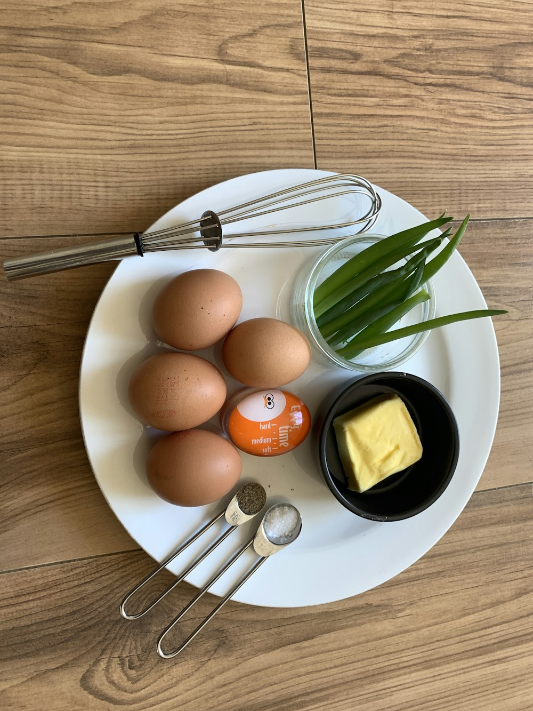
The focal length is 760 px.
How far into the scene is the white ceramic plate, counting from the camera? approximately 456 mm
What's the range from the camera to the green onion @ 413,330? approximately 442 mm
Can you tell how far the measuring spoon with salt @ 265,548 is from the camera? approximately 446 mm
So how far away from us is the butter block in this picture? approximately 447 mm
